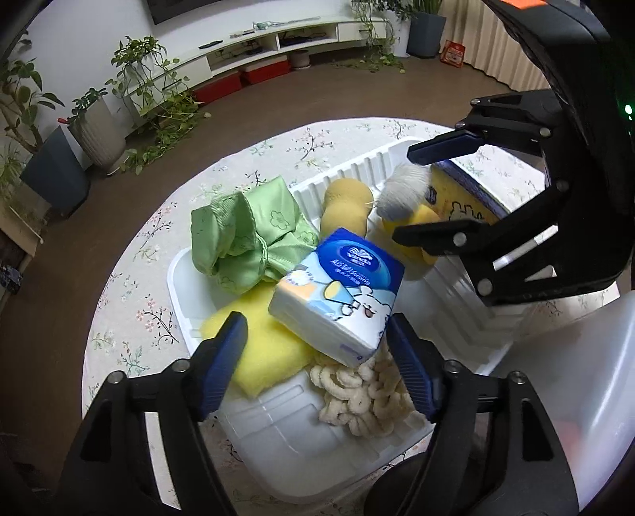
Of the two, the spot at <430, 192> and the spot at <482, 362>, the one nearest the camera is the spot at <482, 362>.
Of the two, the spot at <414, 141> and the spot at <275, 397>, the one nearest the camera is the spot at <275, 397>.
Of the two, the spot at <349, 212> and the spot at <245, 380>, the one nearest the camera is the spot at <245, 380>.
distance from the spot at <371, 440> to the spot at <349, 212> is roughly 15.4 cm
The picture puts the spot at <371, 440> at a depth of 11.4 cm.
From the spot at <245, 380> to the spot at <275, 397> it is 4.4 cm.
